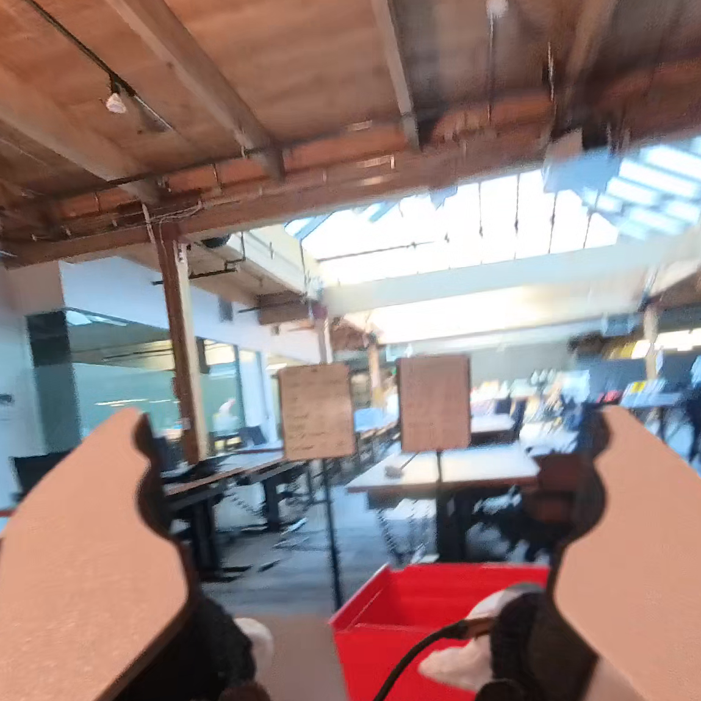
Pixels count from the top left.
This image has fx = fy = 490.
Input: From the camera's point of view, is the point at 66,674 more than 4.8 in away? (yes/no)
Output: No.
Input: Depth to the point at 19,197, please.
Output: 517.0 cm.
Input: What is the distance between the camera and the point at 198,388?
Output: 501.2 cm.
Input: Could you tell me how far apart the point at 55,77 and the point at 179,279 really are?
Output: 176.2 cm.
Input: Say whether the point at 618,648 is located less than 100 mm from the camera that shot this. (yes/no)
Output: Yes.
